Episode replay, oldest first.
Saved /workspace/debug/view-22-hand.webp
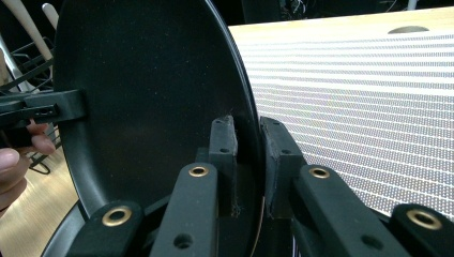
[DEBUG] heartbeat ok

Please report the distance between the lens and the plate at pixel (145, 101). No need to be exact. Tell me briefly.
170 millimeters from the camera.

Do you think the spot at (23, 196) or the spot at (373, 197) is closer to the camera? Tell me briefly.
Going with the spot at (373, 197).

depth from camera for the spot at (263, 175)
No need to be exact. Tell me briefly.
91 millimeters or so.

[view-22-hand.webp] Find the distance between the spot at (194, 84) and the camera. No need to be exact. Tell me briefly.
I'd estimate 136 millimeters.

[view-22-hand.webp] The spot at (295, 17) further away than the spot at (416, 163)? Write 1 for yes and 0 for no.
1

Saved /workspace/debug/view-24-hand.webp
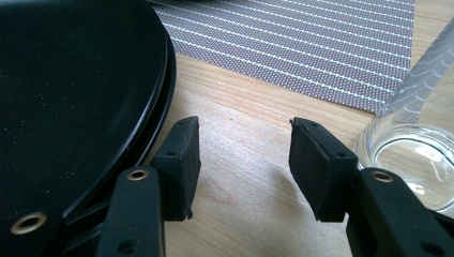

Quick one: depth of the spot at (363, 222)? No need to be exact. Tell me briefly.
It's about 62 millimeters away.

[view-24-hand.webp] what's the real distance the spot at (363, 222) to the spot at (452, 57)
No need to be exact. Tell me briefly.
Around 61 millimeters.

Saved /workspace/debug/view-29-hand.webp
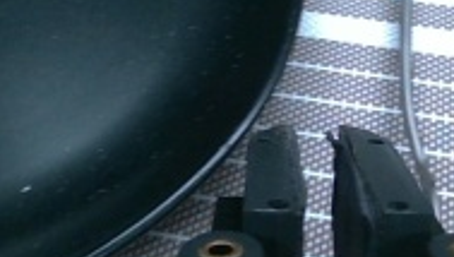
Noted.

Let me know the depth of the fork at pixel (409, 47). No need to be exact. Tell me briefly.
It's about 167 millimeters away.

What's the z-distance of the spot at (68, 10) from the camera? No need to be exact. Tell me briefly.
The depth is 177 millimeters.

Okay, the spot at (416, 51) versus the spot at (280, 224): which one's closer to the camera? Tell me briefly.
Should be the spot at (280, 224).

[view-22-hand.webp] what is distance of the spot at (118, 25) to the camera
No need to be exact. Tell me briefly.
Roughly 164 millimeters.

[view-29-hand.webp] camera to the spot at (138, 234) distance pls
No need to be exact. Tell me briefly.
I'd say 116 millimeters.

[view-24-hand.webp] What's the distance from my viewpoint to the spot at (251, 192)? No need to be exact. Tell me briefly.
Its depth is about 111 millimeters.

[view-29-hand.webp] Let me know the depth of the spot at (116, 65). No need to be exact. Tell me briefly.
I'd estimate 164 millimeters.

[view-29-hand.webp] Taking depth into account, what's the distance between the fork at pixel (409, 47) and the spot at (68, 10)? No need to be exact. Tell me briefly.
Estimated: 112 millimeters.

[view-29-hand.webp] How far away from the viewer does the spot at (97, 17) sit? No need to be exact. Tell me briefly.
Depth: 175 millimeters.

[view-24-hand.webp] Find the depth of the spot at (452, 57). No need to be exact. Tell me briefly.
Estimated at 74 millimeters.

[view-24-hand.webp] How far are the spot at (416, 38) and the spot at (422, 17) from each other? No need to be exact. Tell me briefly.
It's about 31 millimeters.

